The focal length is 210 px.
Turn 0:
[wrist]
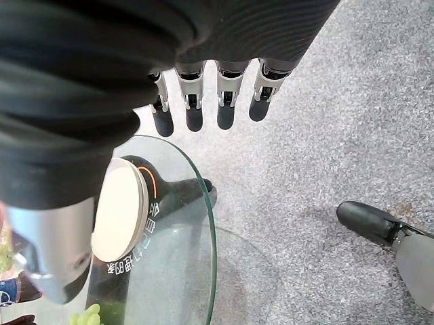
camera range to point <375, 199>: 51.9 cm
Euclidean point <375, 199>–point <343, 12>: 56.2 cm
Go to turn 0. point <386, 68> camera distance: 55.5 cm
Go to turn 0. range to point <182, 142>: 90.4 cm
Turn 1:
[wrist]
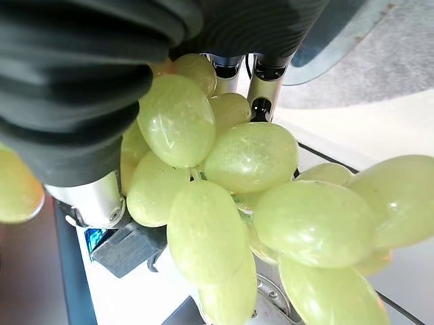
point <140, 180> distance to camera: 9.1 cm
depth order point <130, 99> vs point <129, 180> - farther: point <129, 180>
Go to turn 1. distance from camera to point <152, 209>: 9.3 cm
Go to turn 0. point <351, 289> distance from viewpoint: 51.6 cm
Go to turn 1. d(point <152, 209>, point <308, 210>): 6.1 cm
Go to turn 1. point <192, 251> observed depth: 7.4 cm
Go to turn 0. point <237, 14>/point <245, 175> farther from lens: point <245, 175>
